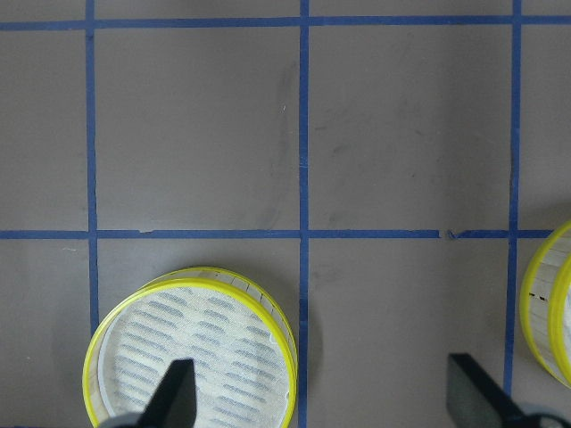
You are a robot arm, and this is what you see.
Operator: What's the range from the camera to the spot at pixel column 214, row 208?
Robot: The depth is 47.5 centimetres.
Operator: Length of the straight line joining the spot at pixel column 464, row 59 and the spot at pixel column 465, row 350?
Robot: Close to 33.5 centimetres.
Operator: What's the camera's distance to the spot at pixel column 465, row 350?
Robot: The depth is 48.1 centimetres.
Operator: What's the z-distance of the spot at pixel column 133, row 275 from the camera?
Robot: I'd say 48.1 centimetres.
